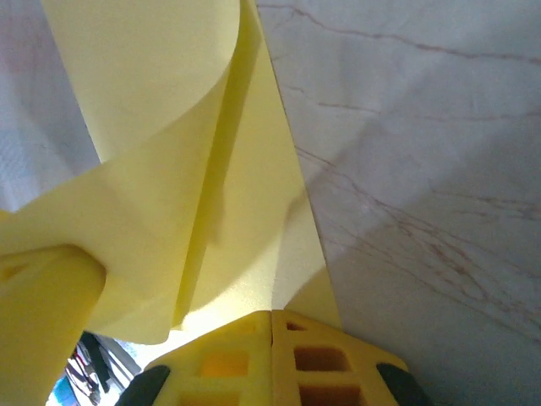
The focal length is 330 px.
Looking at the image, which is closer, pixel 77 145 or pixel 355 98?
pixel 355 98

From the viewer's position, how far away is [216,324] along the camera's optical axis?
0.389ft

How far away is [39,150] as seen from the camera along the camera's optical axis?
216mm

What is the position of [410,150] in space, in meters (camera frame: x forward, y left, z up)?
(0.051, -0.022, 0.008)

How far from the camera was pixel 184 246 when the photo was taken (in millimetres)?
100

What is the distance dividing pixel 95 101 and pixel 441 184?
0.412 feet

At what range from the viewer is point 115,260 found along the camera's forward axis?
9.1cm

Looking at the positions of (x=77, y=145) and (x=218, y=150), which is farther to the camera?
(x=77, y=145)

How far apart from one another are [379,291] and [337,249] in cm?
1.1

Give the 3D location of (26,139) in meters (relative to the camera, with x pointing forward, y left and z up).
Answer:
(0.230, 0.168, 0.046)

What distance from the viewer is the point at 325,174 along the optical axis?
0.064 metres

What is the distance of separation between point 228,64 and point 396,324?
0.063m

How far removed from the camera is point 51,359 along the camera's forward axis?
0.255 feet

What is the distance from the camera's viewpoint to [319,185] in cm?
6.6

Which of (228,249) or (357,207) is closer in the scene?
(357,207)

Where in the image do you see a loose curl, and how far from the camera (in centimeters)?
(153, 85), 9.5 centimeters

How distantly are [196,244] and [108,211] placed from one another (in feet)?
0.108

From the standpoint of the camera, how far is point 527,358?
5.0cm
